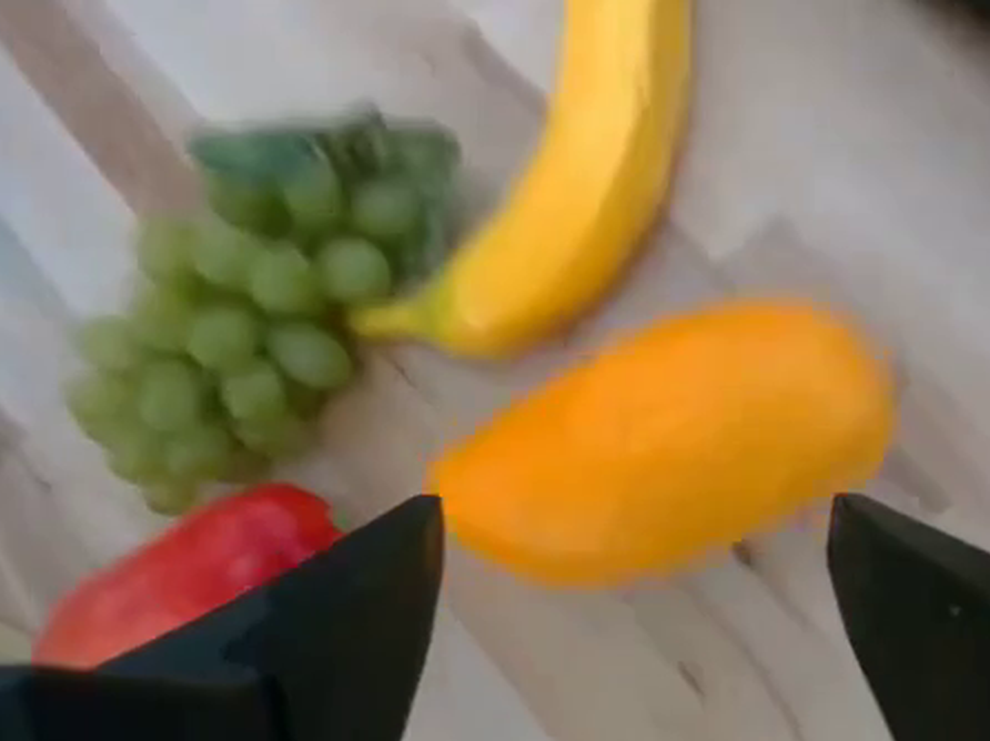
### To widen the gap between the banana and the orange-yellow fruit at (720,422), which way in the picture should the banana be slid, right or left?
left

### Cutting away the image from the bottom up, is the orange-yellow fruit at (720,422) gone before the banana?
yes

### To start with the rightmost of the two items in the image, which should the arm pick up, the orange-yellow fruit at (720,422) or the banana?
the orange-yellow fruit

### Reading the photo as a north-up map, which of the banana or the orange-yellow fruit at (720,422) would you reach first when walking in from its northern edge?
the banana

